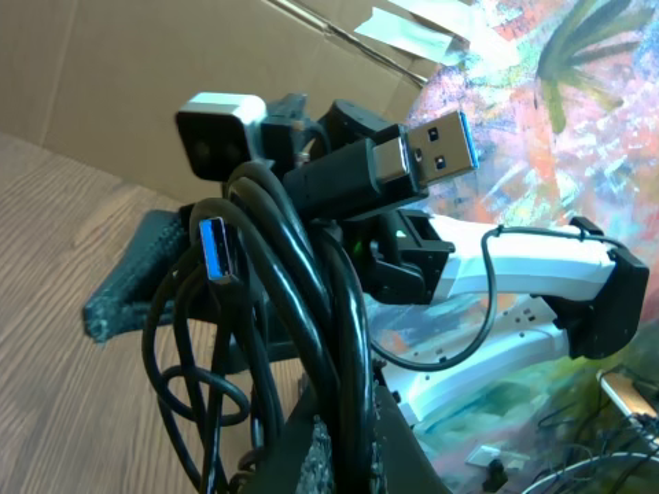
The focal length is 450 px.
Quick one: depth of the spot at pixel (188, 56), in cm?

80.7cm

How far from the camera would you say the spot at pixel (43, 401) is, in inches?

18.8in

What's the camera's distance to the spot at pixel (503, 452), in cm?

157.6cm

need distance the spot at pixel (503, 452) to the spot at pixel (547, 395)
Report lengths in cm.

30.7cm

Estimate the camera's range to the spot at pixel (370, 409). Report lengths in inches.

3.2in

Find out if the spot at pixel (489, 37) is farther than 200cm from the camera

no

